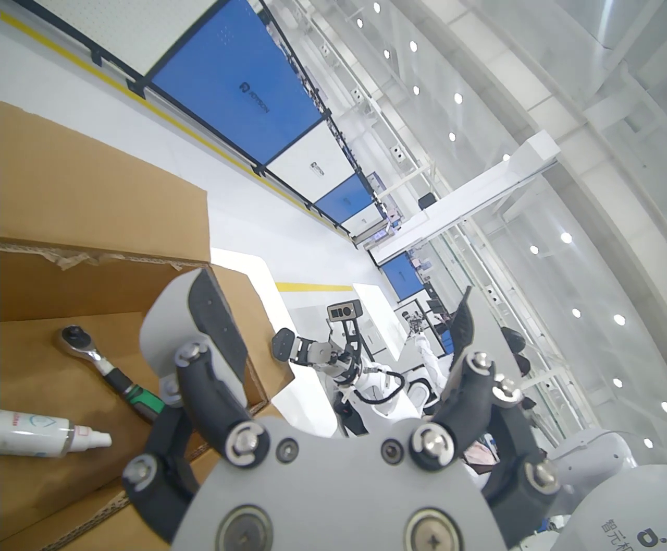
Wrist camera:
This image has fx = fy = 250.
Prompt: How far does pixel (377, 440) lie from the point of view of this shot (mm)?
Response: 61 mm

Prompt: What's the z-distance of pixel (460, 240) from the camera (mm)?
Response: 6876 mm

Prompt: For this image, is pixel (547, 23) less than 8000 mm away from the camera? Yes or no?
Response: Yes

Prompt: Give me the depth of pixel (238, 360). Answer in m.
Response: 0.100 m

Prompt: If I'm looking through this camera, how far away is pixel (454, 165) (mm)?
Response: 5996 mm

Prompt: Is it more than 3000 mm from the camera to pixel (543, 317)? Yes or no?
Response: Yes

